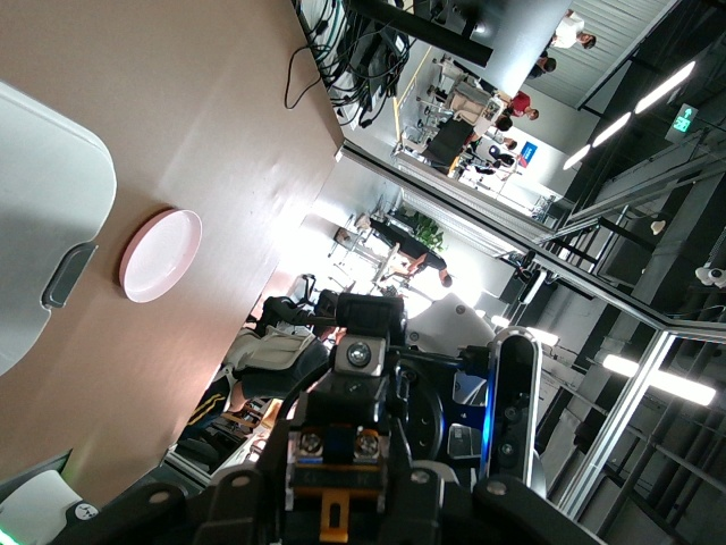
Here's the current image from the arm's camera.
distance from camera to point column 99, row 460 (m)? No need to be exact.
Around 1.01 m.
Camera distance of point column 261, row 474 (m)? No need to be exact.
Around 0.12 m.
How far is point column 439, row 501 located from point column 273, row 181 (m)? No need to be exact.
Around 1.07 m.
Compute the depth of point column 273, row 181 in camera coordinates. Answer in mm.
Around 1104 mm.
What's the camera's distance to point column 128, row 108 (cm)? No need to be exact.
Around 56 cm.
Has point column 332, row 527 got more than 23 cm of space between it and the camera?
No.
